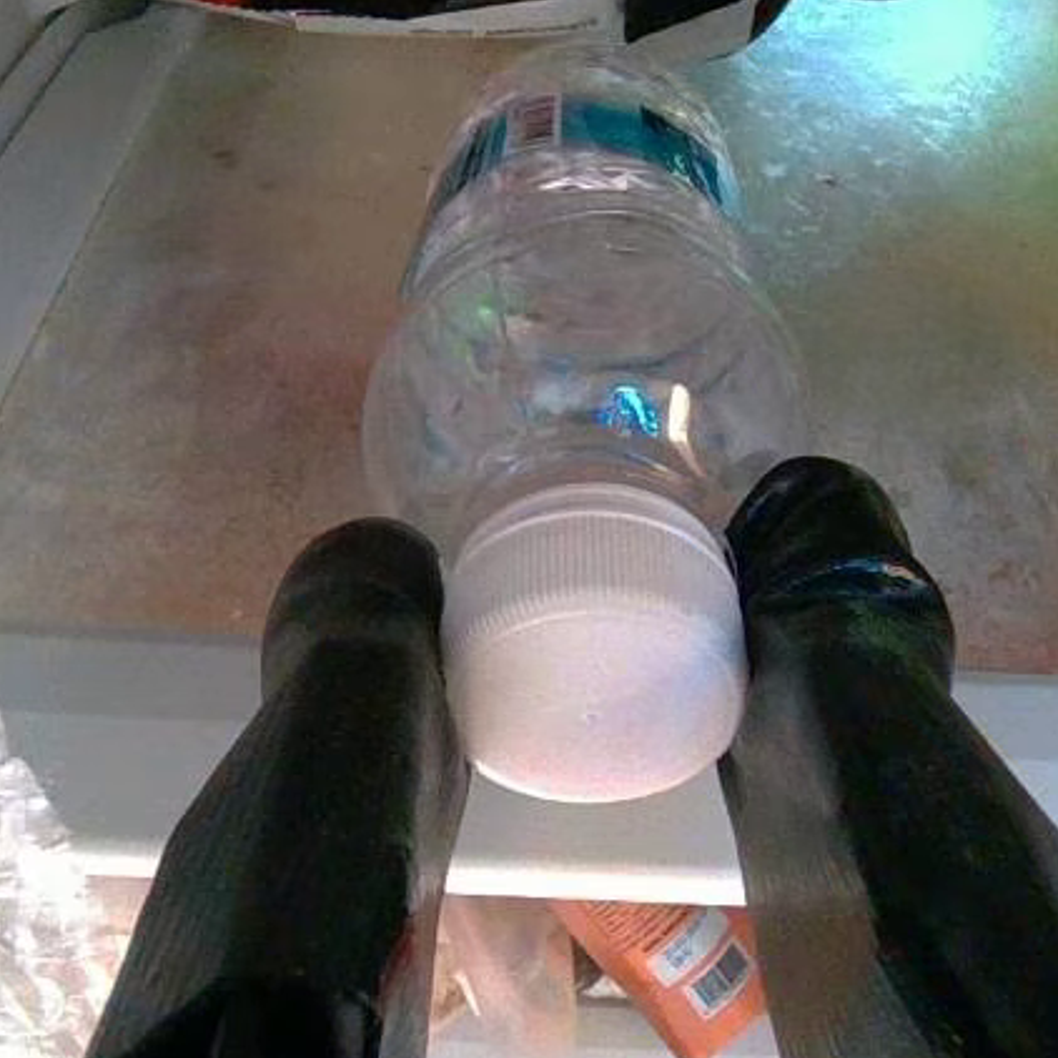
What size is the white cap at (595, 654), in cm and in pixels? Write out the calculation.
True size ≈ 2.9 cm
Endpoints: (595, 485), (595, 801)
Size in the image = 801 - 485 = 316 px
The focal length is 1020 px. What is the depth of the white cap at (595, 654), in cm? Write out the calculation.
Distance from the camera = focal length × true size / size in the image = 1020 × 2.9 / 316 = 9.4 cm
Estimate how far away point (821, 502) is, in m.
0.094
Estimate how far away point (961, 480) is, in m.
0.188
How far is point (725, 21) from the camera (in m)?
0.252
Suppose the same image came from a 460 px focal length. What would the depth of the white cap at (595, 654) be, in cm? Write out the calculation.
Distance from the camera = focal length × true size / size in the image = 460 × 2.9 / 316 = 4.2 cm
